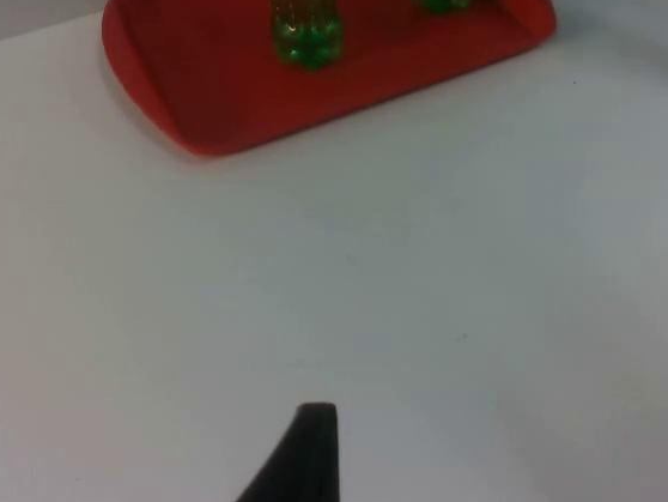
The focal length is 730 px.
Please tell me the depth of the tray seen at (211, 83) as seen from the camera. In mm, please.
Around 629 mm.
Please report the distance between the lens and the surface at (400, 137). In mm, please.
Around 580 mm.
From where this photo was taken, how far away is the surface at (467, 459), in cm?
Around 41.0 cm.
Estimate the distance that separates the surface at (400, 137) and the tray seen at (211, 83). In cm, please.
Around 17.2 cm.
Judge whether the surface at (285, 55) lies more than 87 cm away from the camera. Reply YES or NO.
NO.
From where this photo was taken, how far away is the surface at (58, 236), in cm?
Around 53.4 cm.
